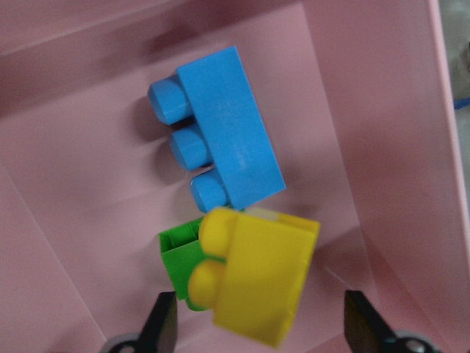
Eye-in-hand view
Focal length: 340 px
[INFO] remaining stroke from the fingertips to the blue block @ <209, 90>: 52 mm
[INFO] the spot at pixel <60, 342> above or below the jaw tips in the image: Below
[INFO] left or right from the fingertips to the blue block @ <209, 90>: Left
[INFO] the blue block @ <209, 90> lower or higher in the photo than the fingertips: Higher
